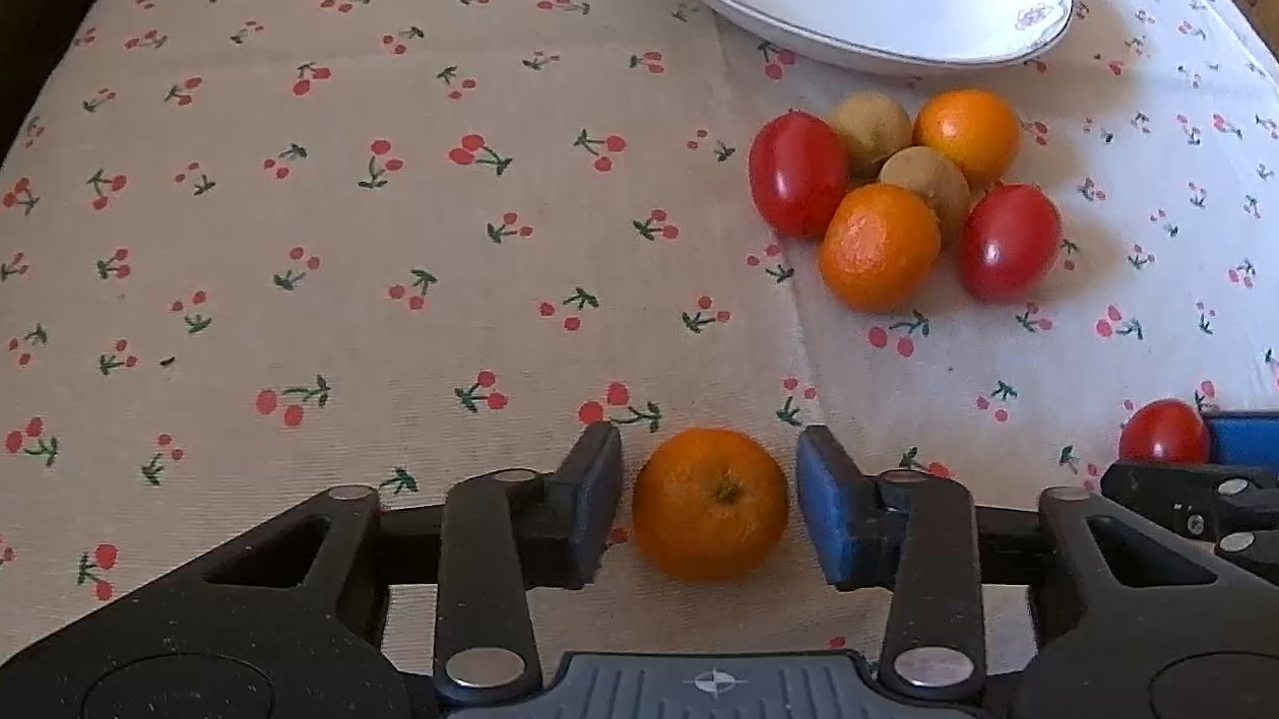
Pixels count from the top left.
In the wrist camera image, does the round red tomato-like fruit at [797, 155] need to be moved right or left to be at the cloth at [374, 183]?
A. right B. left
B
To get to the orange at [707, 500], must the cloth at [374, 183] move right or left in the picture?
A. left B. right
B
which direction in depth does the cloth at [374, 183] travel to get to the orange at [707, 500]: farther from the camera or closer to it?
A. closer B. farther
A
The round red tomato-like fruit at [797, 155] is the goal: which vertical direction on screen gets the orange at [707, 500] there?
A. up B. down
A
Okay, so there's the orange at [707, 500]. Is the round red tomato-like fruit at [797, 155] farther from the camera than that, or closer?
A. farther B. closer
A
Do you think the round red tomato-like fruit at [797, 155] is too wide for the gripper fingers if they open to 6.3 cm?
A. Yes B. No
B
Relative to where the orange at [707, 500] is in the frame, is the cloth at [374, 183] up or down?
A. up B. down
A
